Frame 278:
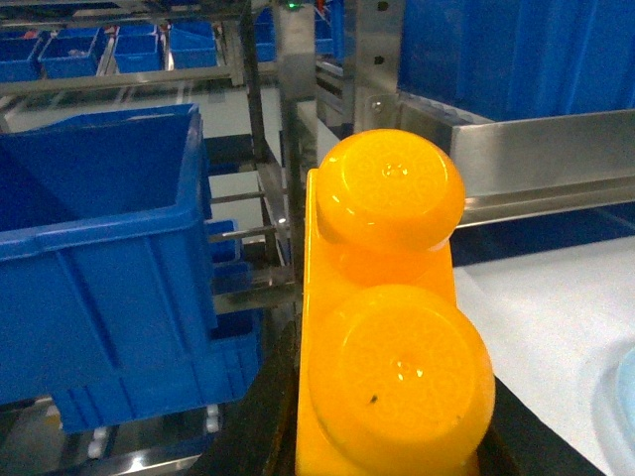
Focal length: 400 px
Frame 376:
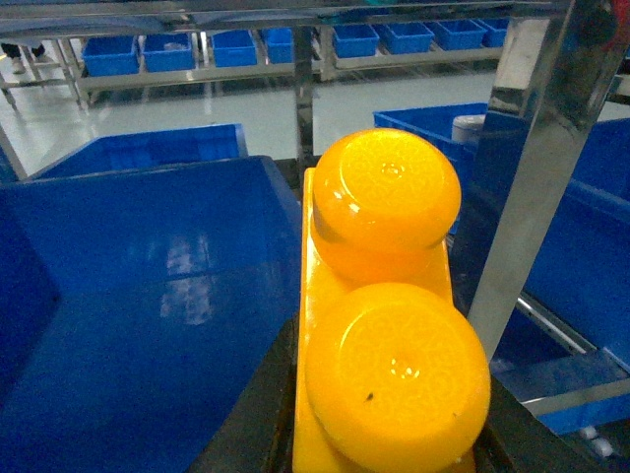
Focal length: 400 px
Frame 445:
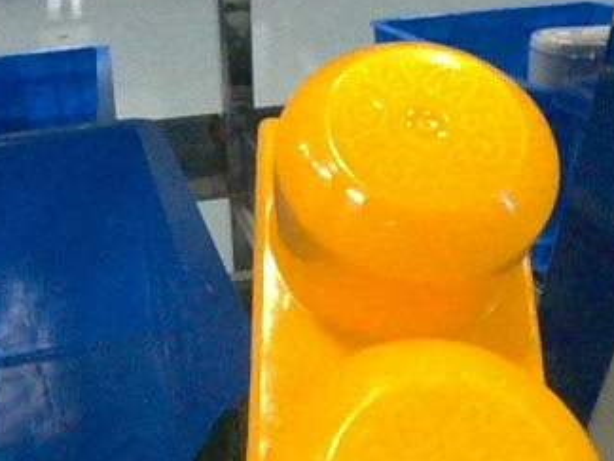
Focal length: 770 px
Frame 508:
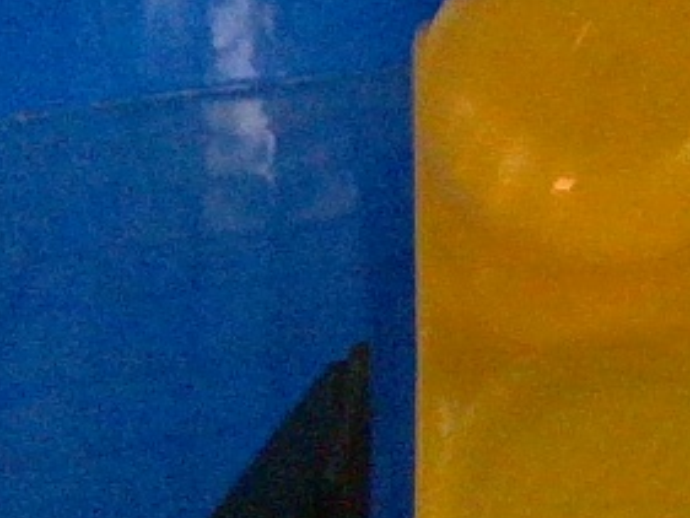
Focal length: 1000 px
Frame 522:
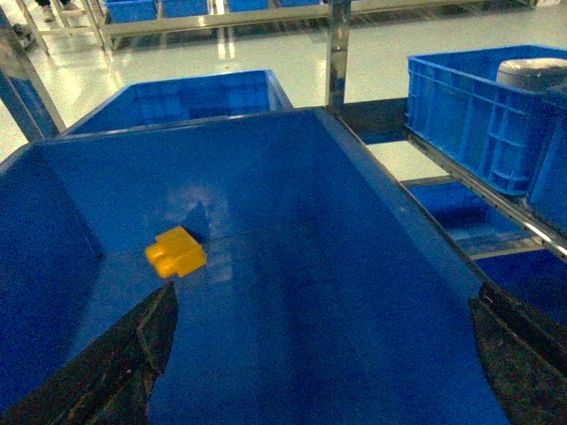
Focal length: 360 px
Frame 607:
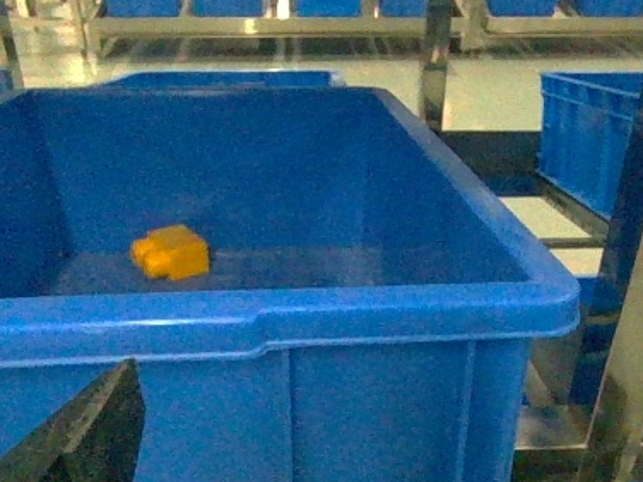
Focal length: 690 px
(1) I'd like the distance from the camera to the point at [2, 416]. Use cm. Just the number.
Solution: 23.8
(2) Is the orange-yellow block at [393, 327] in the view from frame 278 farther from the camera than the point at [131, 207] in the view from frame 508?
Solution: no
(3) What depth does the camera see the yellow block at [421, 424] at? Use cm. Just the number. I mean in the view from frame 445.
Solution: 6.3
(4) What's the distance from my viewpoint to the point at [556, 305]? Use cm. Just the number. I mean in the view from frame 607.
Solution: 23.3
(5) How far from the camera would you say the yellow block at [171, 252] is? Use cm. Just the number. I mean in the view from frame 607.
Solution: 64.2
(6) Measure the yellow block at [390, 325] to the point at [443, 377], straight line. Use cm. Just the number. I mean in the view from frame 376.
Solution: 1.1
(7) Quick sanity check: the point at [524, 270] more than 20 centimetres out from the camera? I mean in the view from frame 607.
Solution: yes
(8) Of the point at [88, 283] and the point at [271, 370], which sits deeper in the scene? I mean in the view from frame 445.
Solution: point at [88, 283]
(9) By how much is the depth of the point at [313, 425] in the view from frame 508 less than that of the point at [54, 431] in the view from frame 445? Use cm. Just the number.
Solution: 40.1
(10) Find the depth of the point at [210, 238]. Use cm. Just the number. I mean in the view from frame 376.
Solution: 57.2
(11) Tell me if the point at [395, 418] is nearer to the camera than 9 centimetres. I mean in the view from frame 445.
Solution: yes
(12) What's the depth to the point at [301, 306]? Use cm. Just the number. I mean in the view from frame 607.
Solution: 22.7
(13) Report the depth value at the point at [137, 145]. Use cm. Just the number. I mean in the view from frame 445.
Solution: 51.4
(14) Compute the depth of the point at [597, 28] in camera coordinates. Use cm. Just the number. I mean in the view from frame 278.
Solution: 34.5
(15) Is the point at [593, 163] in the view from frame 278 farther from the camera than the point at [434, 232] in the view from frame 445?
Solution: yes
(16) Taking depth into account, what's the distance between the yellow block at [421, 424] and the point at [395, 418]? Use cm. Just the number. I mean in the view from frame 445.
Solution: 0.2
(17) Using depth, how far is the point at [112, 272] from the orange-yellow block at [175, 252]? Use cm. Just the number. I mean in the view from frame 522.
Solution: 9.5
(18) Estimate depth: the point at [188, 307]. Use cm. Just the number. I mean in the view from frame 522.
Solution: 40.9
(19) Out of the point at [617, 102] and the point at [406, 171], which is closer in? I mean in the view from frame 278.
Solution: point at [406, 171]
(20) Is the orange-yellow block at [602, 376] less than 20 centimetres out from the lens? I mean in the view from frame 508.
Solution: yes
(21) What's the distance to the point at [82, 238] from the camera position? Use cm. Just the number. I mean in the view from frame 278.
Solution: 30.3
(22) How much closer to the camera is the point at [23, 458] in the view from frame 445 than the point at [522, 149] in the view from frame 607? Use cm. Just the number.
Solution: 66.0
